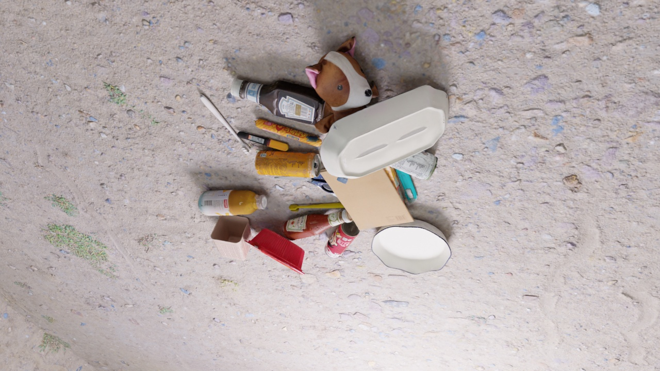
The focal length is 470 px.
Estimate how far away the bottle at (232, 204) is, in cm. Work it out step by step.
Edges: (197, 203), (266, 201)
Physical span ≈ 18.3 cm
Span in the image = sqrt((266 - 197)^2 + (203 - 201)^2) = 69 px
Distance from the camera = focal length * physical span / span in the image = 470 * 18.3 / 69 = 124.7 cm
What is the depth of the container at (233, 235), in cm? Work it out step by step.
Edges: (230, 216), (230, 259)
Physical span ≈ 12.4 cm
Span in the image = 259 - 216 = 43 px
Distance from the camera = focal length * physical span / span in the image = 470 * 12.4 / 43 = 135.5 cm
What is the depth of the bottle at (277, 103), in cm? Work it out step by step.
Edges: (231, 85), (324, 108)
Physical span ≈ 19.6 cm
Span in the image = sqrt((324 - 231)^2 + (108 - 85)^2) = 96 px
Distance from the camera = focal length * physical span / span in the image = 470 * 19.6 / 96 = 96.0 cm
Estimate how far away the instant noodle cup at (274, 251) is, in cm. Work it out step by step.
Edges: (248, 241), (303, 273)
Physical span ≈ 18.0 cm
Span in the image = sqrt((303 - 248)^2 + (273 - 241)^2) = 64 px
Distance from the camera = focal length * physical span / span in the image = 470 * 18.0 / 64 = 132.2 cm
